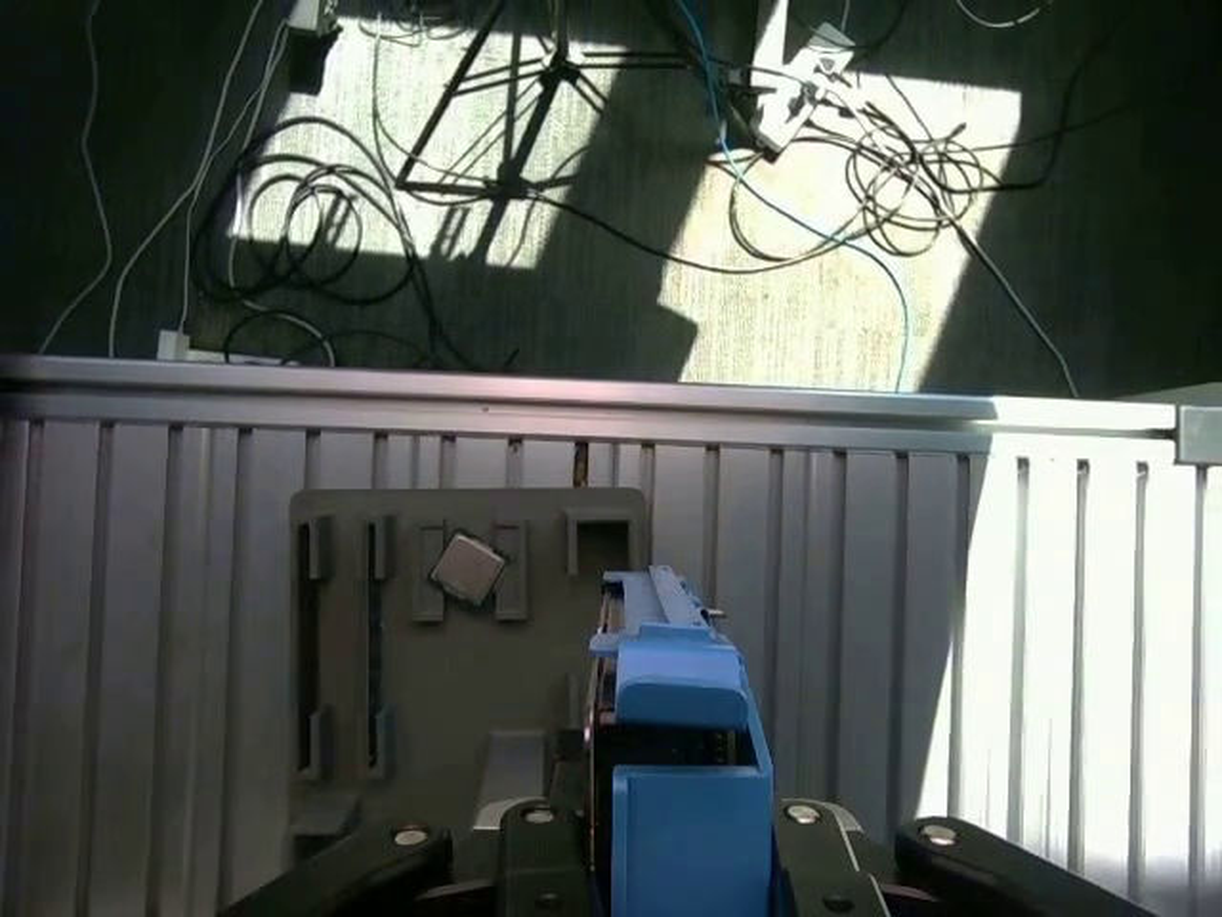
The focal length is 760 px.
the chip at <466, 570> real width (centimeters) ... 4
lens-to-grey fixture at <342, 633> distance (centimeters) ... 44
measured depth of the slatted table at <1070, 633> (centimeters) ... 48
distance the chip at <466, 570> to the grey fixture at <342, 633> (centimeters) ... 8
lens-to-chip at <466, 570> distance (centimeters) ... 43
